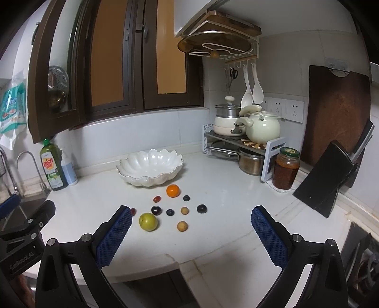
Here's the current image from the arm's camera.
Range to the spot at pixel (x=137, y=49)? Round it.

56 cm

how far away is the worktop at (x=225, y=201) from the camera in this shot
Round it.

45 cm

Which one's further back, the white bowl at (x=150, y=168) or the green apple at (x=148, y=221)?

The white bowl

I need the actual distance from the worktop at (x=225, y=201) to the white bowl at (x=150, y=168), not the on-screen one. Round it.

38 cm

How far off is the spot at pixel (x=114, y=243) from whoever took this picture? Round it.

7 cm

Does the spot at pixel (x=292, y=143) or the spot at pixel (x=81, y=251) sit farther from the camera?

The spot at pixel (x=292, y=143)

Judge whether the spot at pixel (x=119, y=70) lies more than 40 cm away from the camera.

Yes

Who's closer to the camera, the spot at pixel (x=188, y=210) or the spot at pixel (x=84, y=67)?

The spot at pixel (x=188, y=210)

